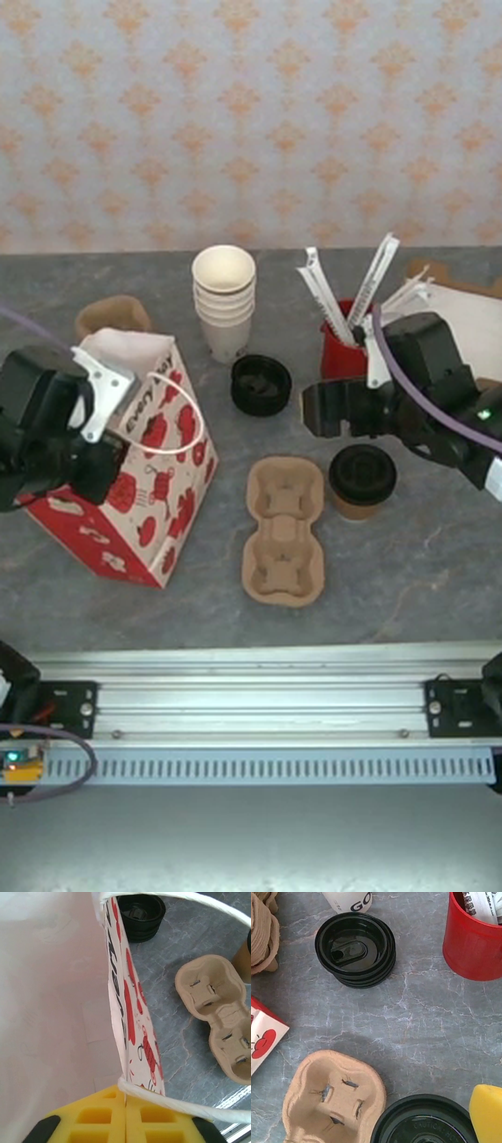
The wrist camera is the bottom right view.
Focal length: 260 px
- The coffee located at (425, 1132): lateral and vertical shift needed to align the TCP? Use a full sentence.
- Lining up the fingers on the coffee located at (425, 1132) means moving them 0.05 m to the right and 0.09 m down.
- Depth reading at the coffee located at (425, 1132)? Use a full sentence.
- The coffee located at (425, 1132) appears at a camera distance of 0.18 m.
